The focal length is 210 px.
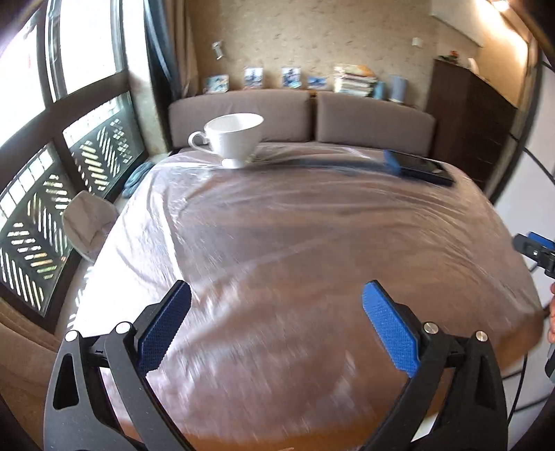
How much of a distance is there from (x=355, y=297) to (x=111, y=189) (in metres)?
1.38

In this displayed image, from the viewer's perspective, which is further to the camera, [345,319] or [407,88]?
[407,88]

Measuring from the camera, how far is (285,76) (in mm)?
1224

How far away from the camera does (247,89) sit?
1.26m

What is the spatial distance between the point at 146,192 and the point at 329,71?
1544 mm

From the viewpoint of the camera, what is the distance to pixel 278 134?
1.27m

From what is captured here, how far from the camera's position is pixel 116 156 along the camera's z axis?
106.1 centimetres

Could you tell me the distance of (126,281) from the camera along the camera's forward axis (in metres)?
0.18

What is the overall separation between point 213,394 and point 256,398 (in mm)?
33

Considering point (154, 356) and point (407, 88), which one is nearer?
point (154, 356)

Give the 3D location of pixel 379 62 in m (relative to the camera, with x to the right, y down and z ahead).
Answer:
(0.783, -1.236, 1.112)

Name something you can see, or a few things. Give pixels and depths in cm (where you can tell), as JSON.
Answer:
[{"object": "white cup", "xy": [230, 138], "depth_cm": 26.1}, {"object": "round wooden table", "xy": [295, 243], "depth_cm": 22.0}, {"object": "dark cabinet", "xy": [475, 117]}]

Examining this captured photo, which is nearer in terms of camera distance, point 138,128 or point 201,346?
point 201,346

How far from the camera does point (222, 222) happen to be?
9.46 inches

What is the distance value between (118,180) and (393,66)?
212.1 cm

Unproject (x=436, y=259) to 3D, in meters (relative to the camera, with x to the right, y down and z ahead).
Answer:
(0.192, 0.039, 0.199)

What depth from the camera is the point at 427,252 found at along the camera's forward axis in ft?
0.68

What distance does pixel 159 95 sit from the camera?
3.420ft
